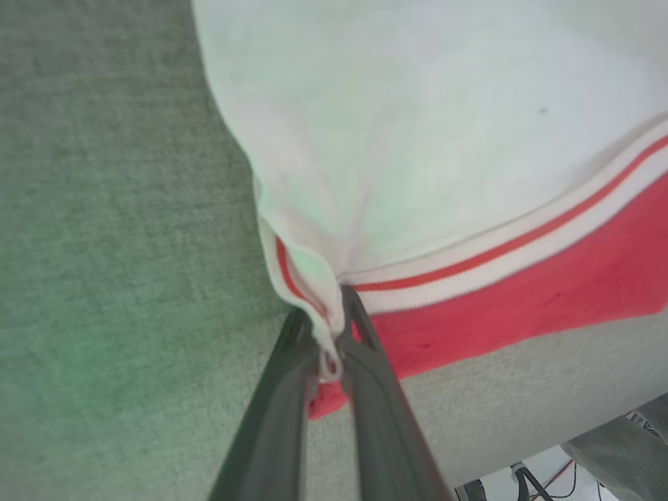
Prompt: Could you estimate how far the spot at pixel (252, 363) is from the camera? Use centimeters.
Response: ~9.3 centimeters

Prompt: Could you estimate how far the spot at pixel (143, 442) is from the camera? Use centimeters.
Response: ~9.5 centimeters

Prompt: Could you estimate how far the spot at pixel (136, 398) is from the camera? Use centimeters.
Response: ~8.7 centimeters

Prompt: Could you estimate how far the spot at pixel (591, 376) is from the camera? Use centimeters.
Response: ~17.5 centimeters

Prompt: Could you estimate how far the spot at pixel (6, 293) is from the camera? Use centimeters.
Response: ~6.5 centimeters

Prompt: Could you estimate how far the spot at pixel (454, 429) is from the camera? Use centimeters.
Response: ~15.3 centimeters

